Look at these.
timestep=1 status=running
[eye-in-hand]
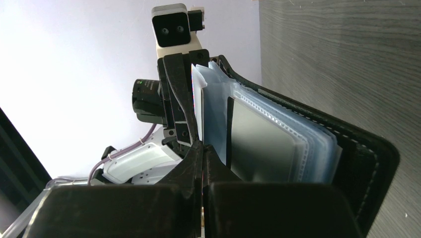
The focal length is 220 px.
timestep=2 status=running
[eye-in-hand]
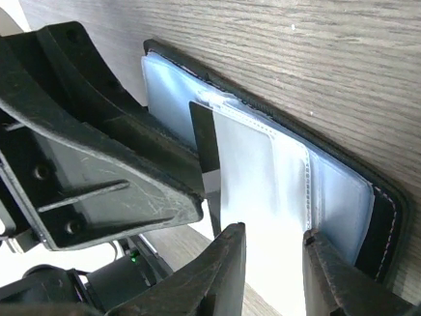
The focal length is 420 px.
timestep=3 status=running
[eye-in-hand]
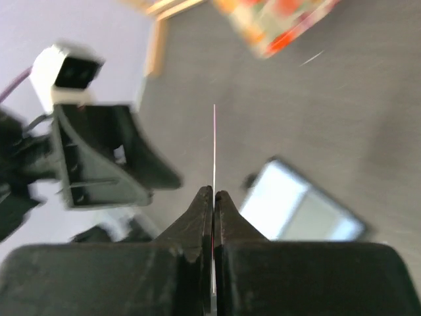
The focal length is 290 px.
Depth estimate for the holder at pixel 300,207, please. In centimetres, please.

34

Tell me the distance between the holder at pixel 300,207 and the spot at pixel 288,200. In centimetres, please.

2

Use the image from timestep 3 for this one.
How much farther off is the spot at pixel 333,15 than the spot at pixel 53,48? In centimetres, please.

6

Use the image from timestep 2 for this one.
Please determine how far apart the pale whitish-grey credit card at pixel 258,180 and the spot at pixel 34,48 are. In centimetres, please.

13

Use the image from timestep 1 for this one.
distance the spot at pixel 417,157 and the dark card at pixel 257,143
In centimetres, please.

10

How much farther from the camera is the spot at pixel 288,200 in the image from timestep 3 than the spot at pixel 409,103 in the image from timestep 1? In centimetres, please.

23

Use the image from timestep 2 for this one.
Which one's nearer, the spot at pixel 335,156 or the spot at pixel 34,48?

spot at pixel 335,156

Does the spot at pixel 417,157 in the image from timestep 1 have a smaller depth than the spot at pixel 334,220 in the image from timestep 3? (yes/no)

yes

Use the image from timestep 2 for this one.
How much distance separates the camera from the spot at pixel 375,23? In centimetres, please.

9

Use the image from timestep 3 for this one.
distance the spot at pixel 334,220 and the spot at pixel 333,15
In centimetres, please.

24

